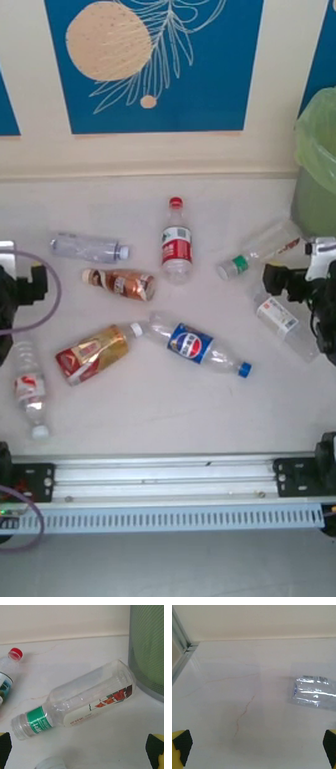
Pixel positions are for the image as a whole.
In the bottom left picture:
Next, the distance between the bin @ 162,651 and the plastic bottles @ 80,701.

I'd say 12.9 cm.

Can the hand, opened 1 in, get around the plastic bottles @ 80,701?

no

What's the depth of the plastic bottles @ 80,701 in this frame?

It's about 20.4 cm away.

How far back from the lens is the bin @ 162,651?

Estimated at 18.3 cm.

